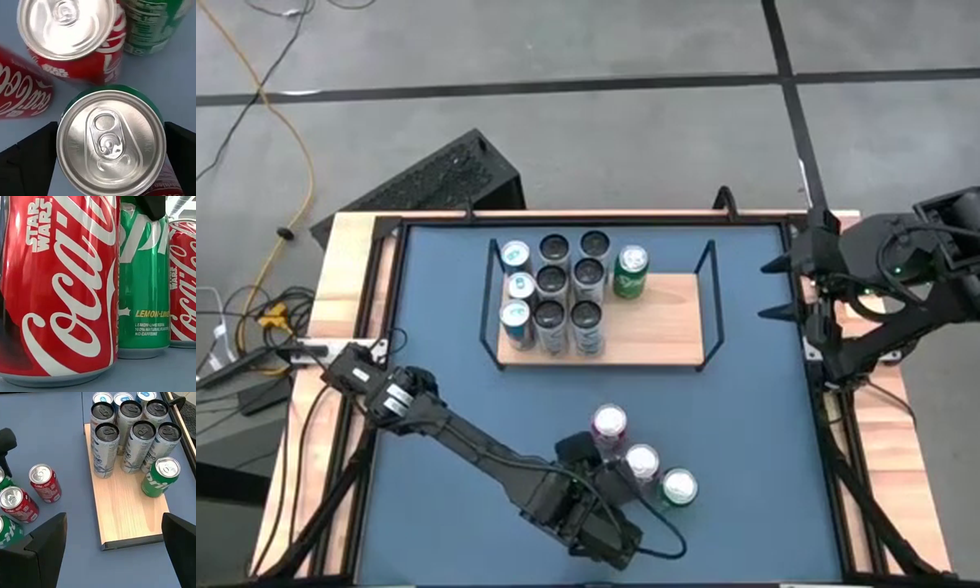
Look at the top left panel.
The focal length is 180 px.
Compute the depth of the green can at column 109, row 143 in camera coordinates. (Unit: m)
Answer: 0.091m.
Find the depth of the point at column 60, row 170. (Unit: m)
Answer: 0.209m.
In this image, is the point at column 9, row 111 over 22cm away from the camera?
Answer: No.
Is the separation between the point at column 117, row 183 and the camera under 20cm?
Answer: Yes.
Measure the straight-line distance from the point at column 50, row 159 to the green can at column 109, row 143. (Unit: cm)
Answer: 3.1cm.
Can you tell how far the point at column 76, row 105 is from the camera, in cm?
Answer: 9.3cm.
